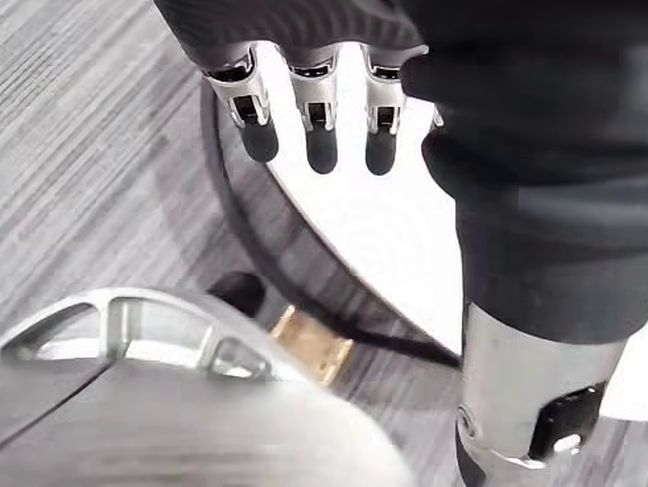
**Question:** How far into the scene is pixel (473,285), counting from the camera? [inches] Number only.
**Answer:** 3.2

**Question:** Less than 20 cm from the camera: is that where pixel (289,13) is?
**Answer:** yep

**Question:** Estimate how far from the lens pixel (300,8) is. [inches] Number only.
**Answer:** 3.2

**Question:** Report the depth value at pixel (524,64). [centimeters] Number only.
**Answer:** 5.1

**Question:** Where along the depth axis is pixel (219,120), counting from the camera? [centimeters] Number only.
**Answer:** 65.1

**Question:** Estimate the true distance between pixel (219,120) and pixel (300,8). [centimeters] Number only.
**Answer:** 60.7

